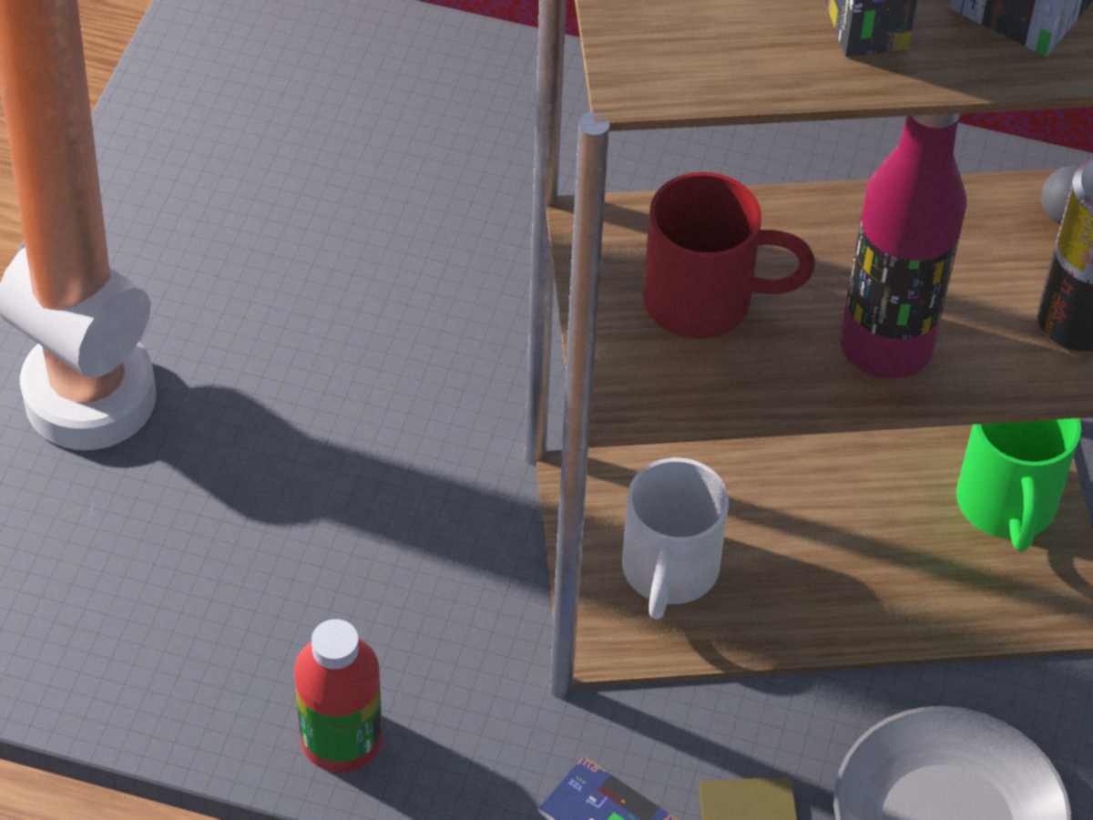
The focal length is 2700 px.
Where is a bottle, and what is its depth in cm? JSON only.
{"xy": [905, 251], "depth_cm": 159.8}
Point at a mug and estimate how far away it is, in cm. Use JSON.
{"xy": [713, 279], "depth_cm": 166.4}
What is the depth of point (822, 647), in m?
1.912
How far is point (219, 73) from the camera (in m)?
2.240
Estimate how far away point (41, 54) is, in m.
1.710
